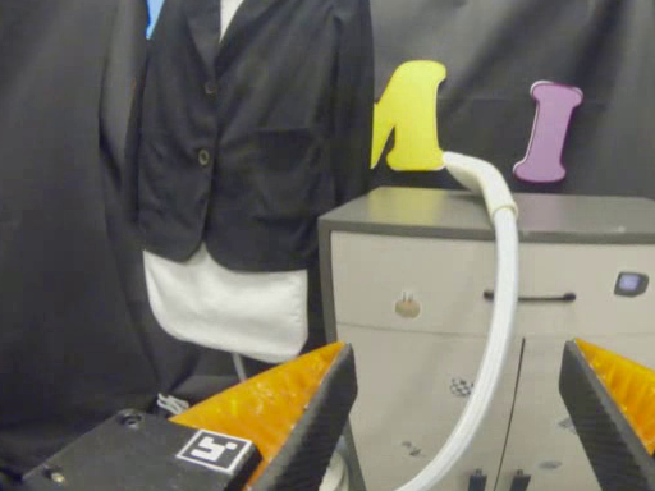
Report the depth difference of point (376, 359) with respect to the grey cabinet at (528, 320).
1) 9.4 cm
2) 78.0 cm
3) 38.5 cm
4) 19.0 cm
1)

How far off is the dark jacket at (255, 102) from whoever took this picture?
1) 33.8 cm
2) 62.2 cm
2)

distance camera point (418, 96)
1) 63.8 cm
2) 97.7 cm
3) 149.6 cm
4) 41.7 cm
2)

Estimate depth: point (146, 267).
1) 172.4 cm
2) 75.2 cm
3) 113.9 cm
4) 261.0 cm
2)

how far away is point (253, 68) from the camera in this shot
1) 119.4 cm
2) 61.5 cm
2)

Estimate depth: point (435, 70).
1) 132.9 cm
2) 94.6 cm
2)

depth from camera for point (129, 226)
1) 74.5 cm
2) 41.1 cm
1)

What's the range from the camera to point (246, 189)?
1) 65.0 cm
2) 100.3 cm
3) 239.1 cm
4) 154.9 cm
1)

